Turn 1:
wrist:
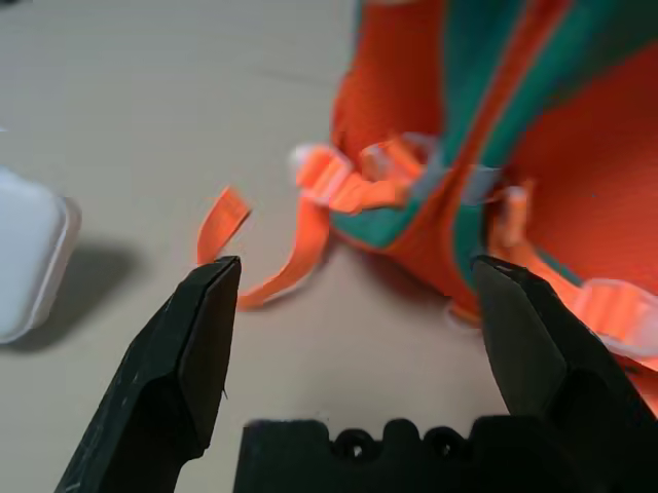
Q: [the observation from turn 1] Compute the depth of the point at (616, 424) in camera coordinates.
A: ~2.6 inches
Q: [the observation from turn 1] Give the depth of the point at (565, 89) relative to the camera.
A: ~6.0 inches
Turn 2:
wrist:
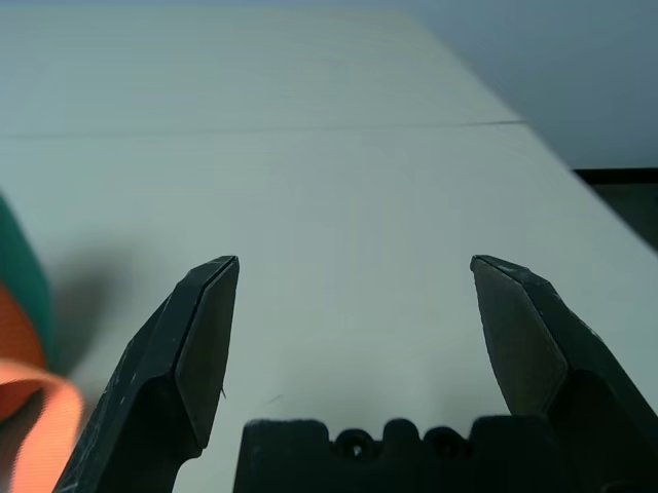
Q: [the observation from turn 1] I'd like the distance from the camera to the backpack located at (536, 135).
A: ~6.7 inches
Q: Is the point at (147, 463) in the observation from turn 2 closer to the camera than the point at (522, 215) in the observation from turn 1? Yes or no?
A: yes
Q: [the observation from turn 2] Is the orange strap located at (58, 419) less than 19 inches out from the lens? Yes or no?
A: yes
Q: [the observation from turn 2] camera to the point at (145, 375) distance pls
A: ~3.4 inches
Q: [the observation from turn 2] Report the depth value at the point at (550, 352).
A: ~3.2 inches
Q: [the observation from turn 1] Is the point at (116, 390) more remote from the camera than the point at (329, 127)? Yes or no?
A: no
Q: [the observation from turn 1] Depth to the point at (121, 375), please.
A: ~3.1 inches
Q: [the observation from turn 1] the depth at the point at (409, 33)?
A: ~7.5 inches
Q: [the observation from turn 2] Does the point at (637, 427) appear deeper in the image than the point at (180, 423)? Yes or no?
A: no
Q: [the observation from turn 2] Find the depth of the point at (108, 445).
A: ~2.8 inches
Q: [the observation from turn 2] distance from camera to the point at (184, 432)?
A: ~3.7 inches
